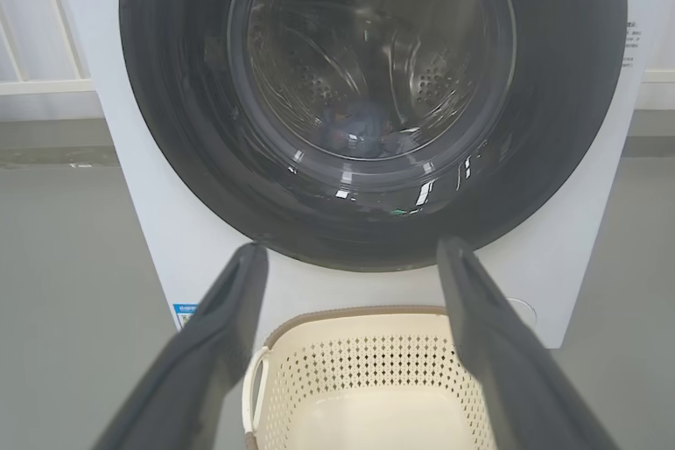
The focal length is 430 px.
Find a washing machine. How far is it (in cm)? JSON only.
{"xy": [367, 31], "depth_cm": 44.9}
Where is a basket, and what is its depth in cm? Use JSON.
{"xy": [367, 421], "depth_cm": 54.4}
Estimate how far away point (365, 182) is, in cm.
49.8
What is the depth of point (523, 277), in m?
0.544
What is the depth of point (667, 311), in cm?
68.6
